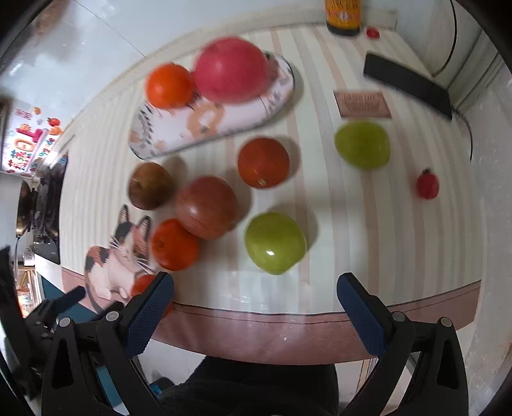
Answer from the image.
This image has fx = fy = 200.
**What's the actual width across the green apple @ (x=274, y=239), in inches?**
2.0 inches.

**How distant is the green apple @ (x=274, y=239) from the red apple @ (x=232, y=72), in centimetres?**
18.1 centimetres.

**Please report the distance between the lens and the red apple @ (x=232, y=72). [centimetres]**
17.5 centimetres.

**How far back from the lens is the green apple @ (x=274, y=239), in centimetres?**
16.8 centimetres.

